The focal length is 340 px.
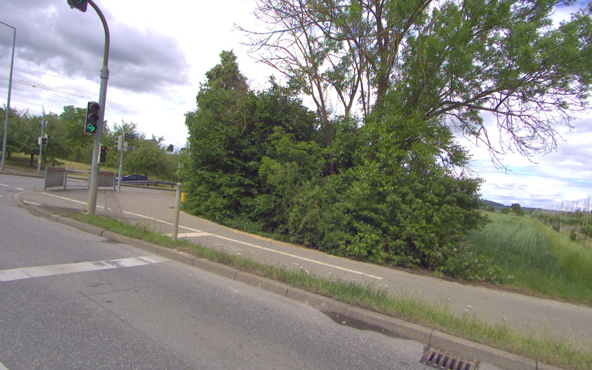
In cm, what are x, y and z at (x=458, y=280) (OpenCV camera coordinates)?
(439, 249, 910)

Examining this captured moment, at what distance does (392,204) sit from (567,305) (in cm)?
481

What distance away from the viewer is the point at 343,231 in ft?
34.6

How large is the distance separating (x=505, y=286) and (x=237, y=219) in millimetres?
9110

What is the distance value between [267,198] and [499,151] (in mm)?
7060

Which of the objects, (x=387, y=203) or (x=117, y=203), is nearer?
(x=387, y=203)

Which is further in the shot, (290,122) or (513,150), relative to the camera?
(290,122)

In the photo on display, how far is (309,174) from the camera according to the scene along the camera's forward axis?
482 inches

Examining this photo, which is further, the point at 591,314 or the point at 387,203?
the point at 387,203

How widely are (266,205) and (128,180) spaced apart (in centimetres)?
3428

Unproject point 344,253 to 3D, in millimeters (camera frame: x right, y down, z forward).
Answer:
(1470, 1990, 10294)

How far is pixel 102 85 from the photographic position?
9.83 m

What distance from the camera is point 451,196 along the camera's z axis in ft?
32.9

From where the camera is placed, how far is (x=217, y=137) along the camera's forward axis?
13.8 m

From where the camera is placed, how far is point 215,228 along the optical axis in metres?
11.9

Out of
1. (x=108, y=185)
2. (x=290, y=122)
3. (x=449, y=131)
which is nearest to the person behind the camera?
(x=449, y=131)

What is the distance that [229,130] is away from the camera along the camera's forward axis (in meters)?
13.5

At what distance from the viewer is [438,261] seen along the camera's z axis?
971cm

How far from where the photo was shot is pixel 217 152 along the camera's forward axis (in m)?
13.3

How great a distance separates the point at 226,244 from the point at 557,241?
2245cm

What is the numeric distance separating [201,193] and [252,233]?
321 centimetres

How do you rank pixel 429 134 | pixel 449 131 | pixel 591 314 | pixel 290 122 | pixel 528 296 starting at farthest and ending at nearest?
pixel 290 122 → pixel 429 134 → pixel 449 131 → pixel 528 296 → pixel 591 314

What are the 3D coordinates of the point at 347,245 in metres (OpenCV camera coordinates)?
(1.64, 1.83, 10.72)
